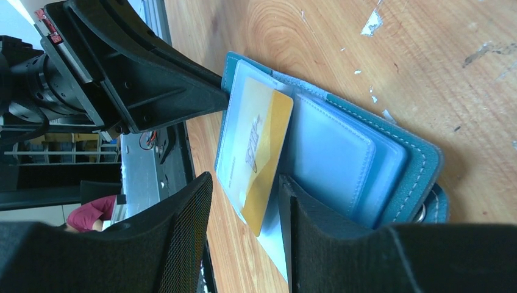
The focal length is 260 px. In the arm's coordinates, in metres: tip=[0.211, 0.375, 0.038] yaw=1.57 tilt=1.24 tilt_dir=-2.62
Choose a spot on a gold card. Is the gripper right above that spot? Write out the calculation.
Gold card: at (259, 146)
Spot straight below the gripper: (258, 179)
Gap right in the image ≈ 0.003 m
Gap up in the image ≈ 0.019 m
Image right, in the arm's axes = (cos(yaw), sin(yaw)) = (cos(1.57), sin(1.57)) = (0.001, 1.000)
Image up, in the arm's axes = (-sin(yaw), cos(yaw)) = (-1.000, 0.001)
Move = gap right · image right + gap up · image up = 0.003 · (0.001, 1.000) + 0.019 · (-1.000, 0.001) = (-0.019, 0.003) m
Goal = tip + move = (0.211, 0.375) + (-0.019, 0.003) = (0.192, 0.378) m
Length of the move = √((-0.019)² + 0.003²) = 0.019 m
Lined up (within 0.02 m)? 0.019 < 0.02, so yes
